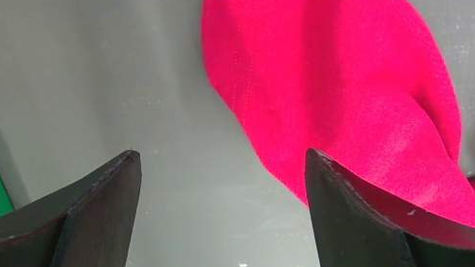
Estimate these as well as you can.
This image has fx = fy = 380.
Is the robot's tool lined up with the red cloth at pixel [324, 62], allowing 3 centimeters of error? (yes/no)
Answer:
no
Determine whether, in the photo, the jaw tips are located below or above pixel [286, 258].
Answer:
above
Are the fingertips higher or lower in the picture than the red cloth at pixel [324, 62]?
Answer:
lower
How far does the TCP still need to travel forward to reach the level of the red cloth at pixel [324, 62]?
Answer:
1.5 inches
